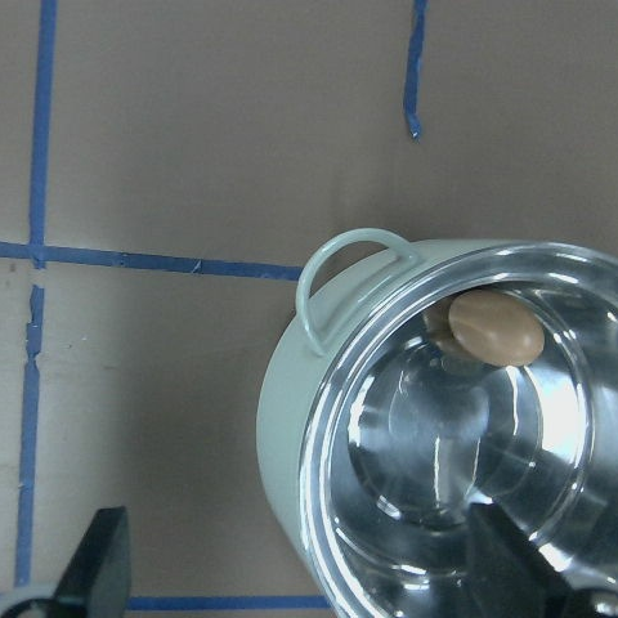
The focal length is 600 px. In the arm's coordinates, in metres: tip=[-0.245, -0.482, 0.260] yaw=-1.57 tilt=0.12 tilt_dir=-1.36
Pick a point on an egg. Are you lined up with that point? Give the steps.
Egg: pixel (495, 327)
Where the gripper would land: (223, 363)
Gap right in the image ≈ 0.164 m
Gap up in the image ≈ 0.029 m
Image right, in the arm's axes = (cos(yaw), sin(yaw)) = (cos(-1.57), sin(-1.57)) = (0.001, -1.000)
Image up, in the arm's axes = (-sin(yaw), cos(yaw)) = (1.000, 0.001)
Move = gap right × image right + gap up × image up = 0.164 × (0.001, -1.000) + 0.029 × (1.000, 0.001) = (0.029, -0.164) m
Target = tip + move = (-0.245, -0.482) + (0.029, -0.164) = (-0.216, -0.646) m
Distance to move = √(0.029² + (-0.164)²) = 0.167 m
Lined up (within 0.02 m)? 0.167 ≥ 0.02, so no
